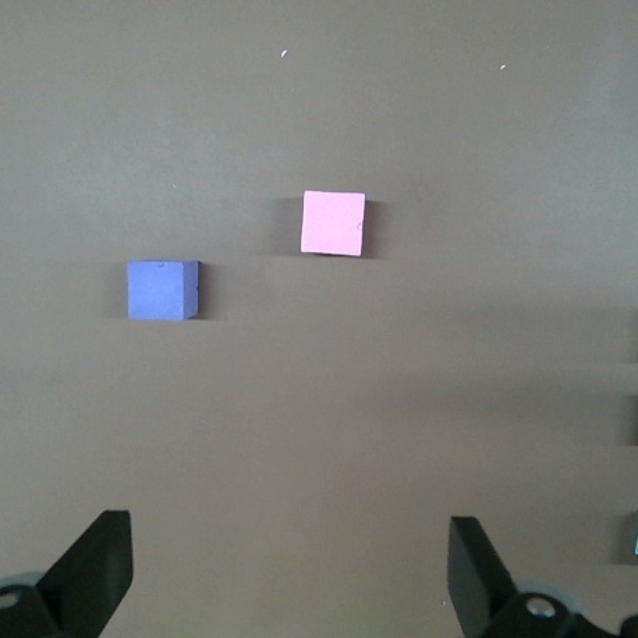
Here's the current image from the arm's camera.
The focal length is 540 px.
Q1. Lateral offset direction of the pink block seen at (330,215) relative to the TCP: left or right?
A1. right

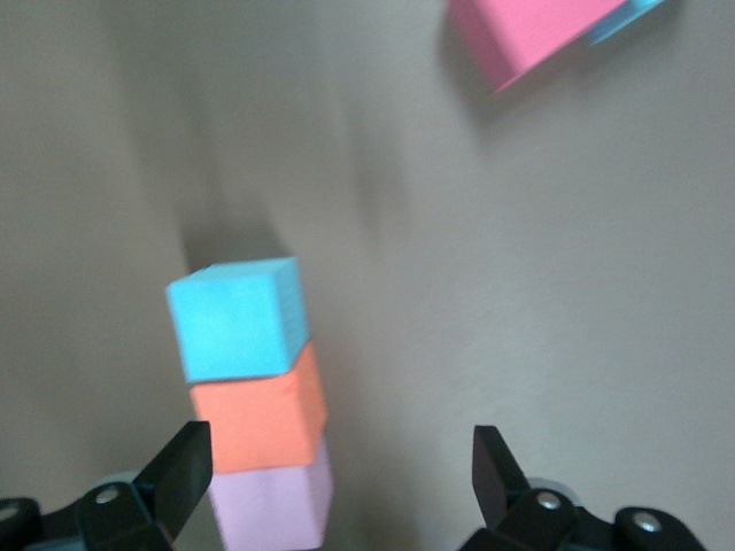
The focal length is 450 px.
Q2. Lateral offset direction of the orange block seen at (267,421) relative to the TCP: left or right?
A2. left

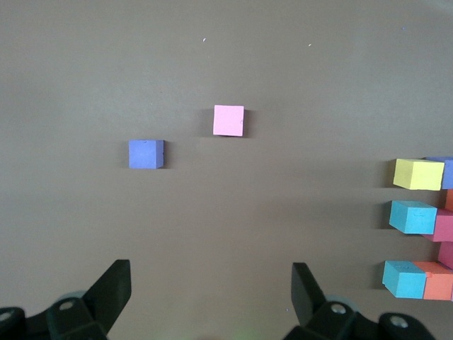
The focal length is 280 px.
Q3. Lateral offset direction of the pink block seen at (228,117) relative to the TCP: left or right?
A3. right

